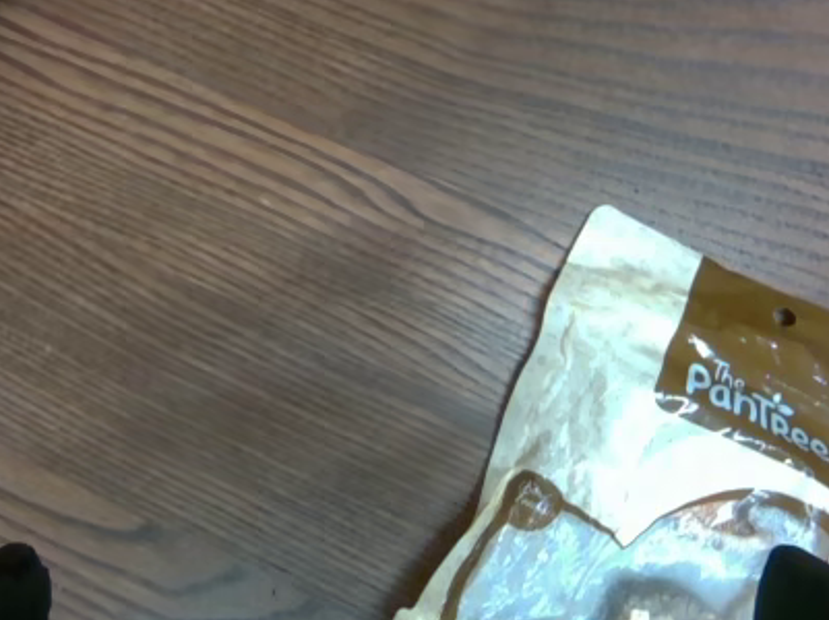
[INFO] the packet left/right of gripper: right
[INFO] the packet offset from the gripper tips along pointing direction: 113 mm
